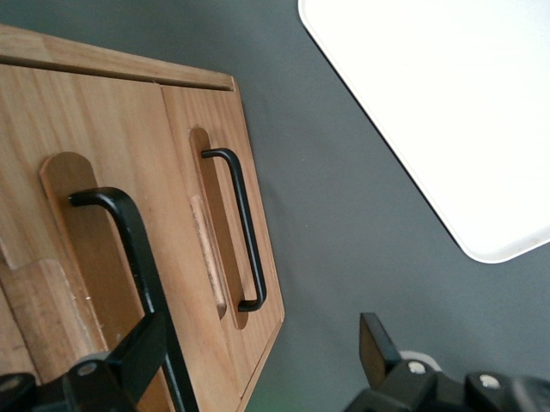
A straight line from the surface at (262, 390) to the surface at (230, 290) would be 0.318m long.
Between the surface at (348, 173) and the surface at (184, 149), the lens is nearest to the surface at (184, 149).
As the crow flies, the surface at (184, 149) to the surface at (531, 28) is 0.346m.
The distance between the lens and the surface at (230, 290) is 0.332m.
The distance from the camera to the surface at (525, 282) exceeds that to the surface at (203, 166) by 0.078m.
